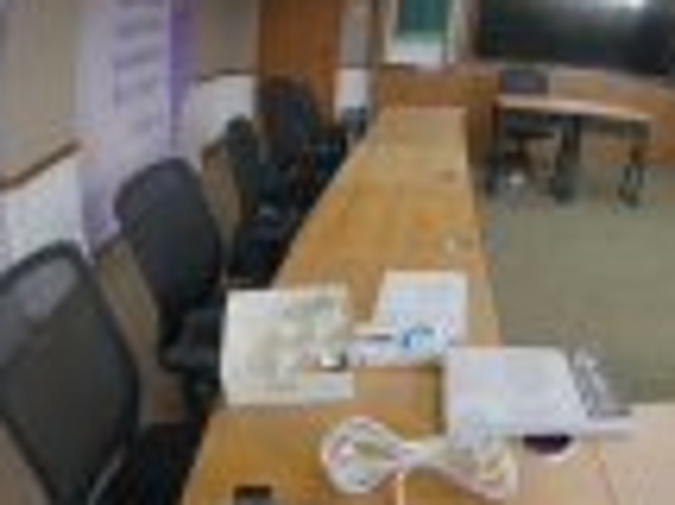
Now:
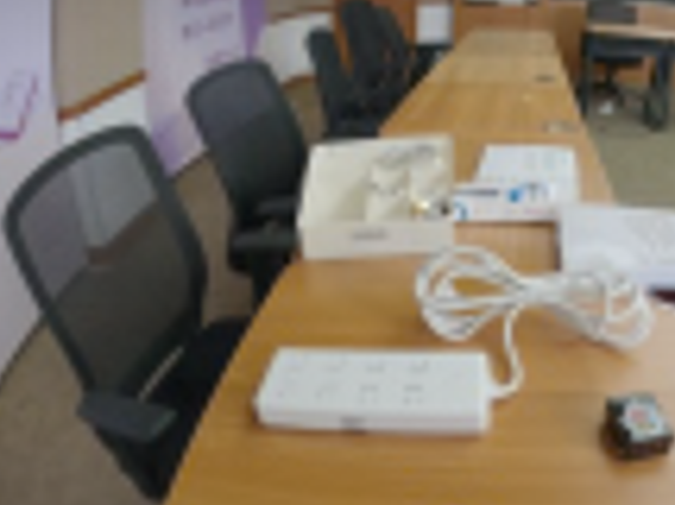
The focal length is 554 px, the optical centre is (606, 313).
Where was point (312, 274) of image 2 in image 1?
[236, 418]
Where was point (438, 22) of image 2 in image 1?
[356, 87]
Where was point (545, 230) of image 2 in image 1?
[433, 374]
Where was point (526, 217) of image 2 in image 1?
[416, 362]
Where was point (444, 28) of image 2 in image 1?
[362, 94]
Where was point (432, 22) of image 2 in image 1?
[350, 87]
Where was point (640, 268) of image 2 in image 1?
[511, 419]
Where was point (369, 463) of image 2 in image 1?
out of view
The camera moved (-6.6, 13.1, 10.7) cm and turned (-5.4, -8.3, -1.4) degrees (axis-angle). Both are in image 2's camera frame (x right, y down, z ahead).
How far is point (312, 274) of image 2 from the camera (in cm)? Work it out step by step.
Same point in image 1: (236, 418)
Lens distortion: too large to triangulate
Depth by eye ≈ 64.6 cm
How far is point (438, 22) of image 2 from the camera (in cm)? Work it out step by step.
Same point in image 1: (356, 87)
Lens distortion: too large to triangulate
Depth by eye ≈ 492.2 cm
